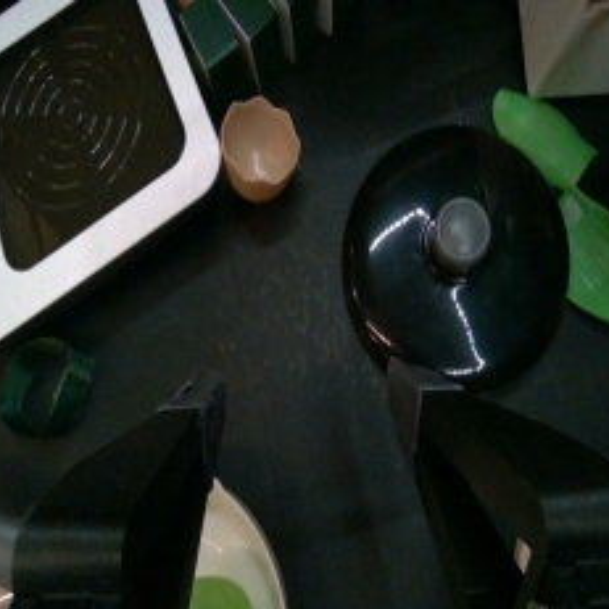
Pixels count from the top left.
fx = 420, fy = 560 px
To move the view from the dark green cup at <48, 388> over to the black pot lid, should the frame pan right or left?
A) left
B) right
B
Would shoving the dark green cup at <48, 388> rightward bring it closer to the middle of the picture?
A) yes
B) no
A
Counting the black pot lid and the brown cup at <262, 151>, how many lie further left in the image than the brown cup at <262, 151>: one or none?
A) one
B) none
B
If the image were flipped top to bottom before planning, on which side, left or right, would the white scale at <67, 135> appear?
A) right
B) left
B
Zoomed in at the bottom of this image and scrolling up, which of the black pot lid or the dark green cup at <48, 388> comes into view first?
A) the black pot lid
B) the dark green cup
B
